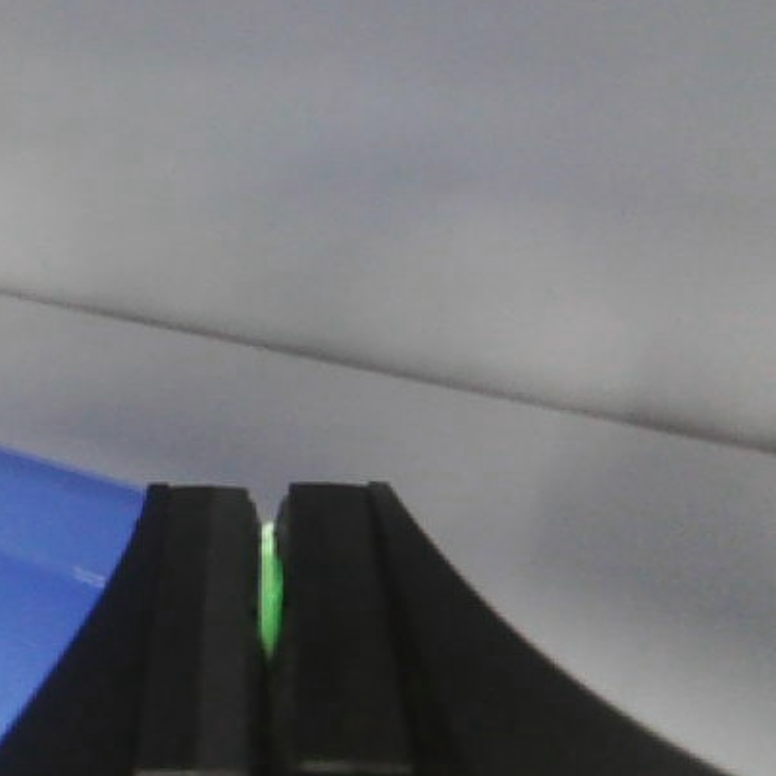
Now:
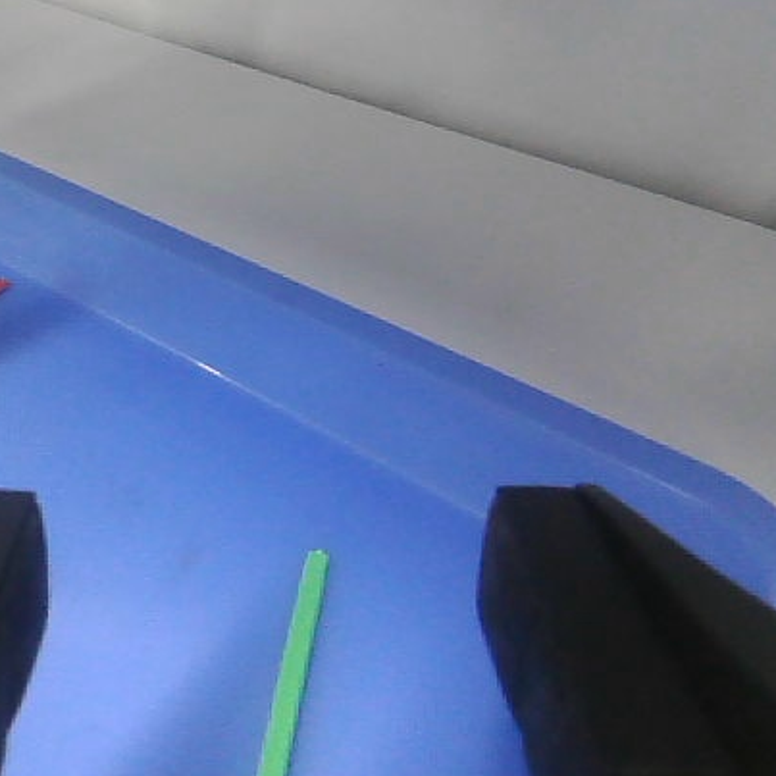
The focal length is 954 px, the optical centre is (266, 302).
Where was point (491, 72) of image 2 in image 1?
[247, 297]
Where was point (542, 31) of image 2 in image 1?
[276, 264]
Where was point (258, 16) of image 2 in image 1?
[63, 268]
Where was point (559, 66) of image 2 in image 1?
[293, 288]
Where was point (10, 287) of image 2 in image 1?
out of view
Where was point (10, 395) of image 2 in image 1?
out of view
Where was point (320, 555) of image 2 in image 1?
hidden
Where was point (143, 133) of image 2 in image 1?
out of view
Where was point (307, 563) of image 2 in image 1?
hidden
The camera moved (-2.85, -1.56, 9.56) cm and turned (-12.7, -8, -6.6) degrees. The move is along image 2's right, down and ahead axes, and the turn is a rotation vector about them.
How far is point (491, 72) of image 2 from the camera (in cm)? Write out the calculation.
In image 1: (247, 297)
Lens distortion: small
Corrected for the turn = (247, 297) rotated by (12.7, 8, 6.6) degrees = (396, 87)
Shift in x = 396 - 491 = -95 px
Pixels from centre = 396 - 266 = 130 px
Depth = (focal length * move right - pixels from centre * move ahead) / shift = (954 * (-2.85) - 130 * 9.56) / (-95) = (-2718.9 - 1242.8) / (-95) = -3961.7 / (-95) = 41.7 cm
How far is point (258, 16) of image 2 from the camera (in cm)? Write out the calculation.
In image 1: (63, 268)
Lens distortion: small
Corrected for the turn = (63, 268) rotated by (12.7, 8, 6.6) degrees = (212, 38)
Shift in x = 212 - 258 = -46 px
Pixels from centre = 212 - 266 = -54 px
Depth = (focal length * move right - pixels from centre * move ahead) / shift = (954 * (-2.85) - (-54) * 9.56) / (-46) = (-2718.9 - (-516.24)) / (-46) = -2202.66 / (-46) = 47.9 cm
